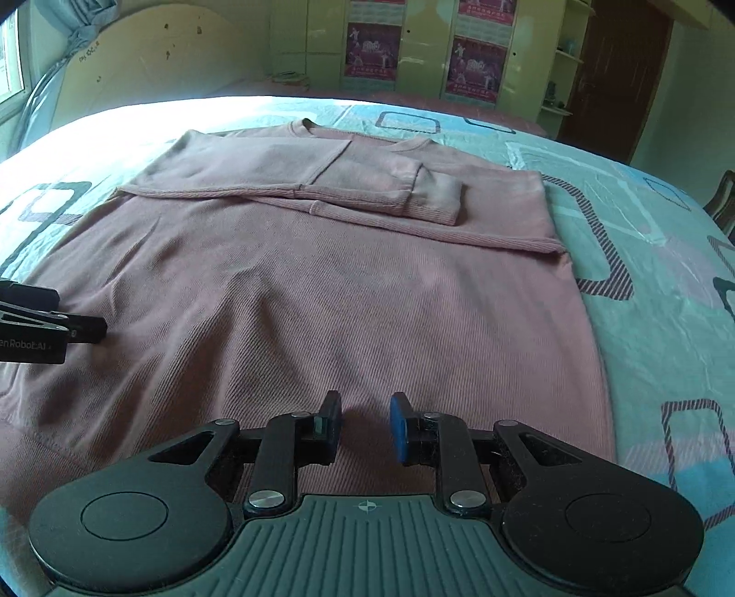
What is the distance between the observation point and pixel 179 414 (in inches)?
6.05

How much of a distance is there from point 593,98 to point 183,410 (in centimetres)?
351.6

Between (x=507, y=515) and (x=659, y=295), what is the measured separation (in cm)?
36.8

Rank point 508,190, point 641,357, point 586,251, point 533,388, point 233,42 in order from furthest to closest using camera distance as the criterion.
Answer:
point 233,42 → point 508,190 → point 586,251 → point 641,357 → point 533,388

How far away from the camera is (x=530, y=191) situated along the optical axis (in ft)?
1.19

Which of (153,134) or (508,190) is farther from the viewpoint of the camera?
(153,134)

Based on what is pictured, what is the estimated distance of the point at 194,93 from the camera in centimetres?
141.7

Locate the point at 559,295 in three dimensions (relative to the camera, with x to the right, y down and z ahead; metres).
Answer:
(0.153, -0.017, 0.245)

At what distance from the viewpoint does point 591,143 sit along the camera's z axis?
7.913 ft

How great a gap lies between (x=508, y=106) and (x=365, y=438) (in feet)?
9.06

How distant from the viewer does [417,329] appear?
213 mm

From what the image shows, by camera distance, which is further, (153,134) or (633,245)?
(153,134)

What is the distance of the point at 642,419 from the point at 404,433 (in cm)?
19.8

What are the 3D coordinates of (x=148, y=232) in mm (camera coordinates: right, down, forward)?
(-206, -79, 268)

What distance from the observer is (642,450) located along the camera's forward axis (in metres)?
0.16

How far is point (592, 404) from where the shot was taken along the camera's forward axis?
17.6 centimetres

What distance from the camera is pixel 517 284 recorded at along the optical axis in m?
0.25

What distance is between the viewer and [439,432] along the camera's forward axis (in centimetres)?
8.6

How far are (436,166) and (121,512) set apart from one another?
1.423 feet

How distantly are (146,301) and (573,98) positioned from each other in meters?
3.38

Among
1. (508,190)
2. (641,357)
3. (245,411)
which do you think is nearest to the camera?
(245,411)

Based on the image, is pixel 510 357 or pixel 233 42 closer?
pixel 510 357

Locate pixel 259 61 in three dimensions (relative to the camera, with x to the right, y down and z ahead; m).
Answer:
(-0.808, -1.903, 1.935)
